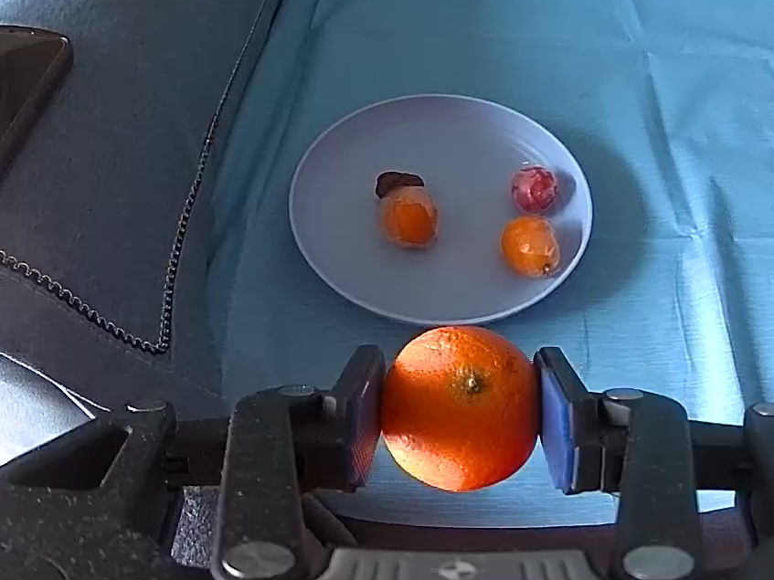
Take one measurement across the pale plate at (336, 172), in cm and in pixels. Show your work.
Actual size ≈ 20.2 cm
Opposite edges: (288, 210), (592, 210)
Apparent size = 592 - 288 = 304 px
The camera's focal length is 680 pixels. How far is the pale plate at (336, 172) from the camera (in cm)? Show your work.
Distance = focal length × actual size / apparent size = 680 × 20.2 / 304 = 45.2 cm
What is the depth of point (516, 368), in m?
0.141
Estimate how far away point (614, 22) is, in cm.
63.3
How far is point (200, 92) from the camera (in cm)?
44.2
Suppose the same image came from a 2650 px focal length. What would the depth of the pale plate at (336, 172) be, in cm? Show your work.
Distance = focal length × actual size / apparent size = 2650 × 20.2 / 304 = 176.1 cm
